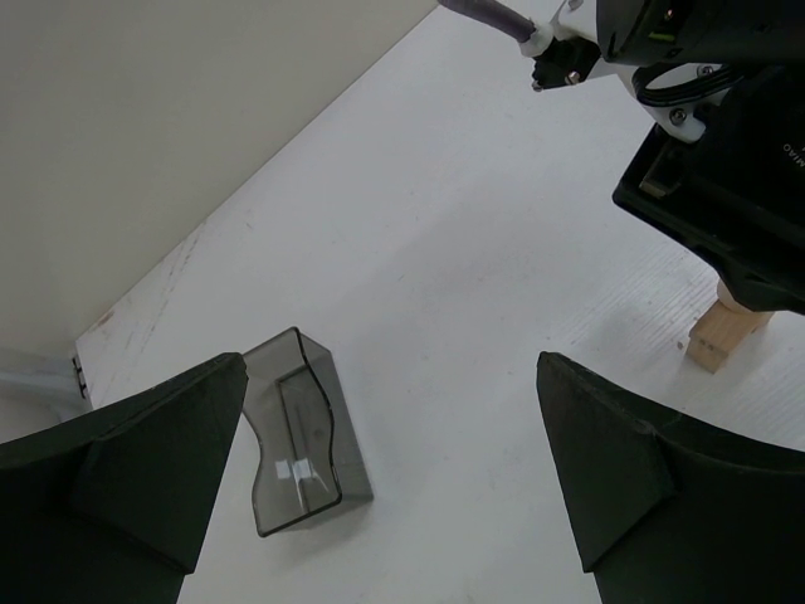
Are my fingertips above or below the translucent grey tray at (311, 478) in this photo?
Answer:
Above.
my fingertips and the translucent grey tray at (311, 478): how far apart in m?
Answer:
0.345 meters.
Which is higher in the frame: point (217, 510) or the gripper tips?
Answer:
The gripper tips.
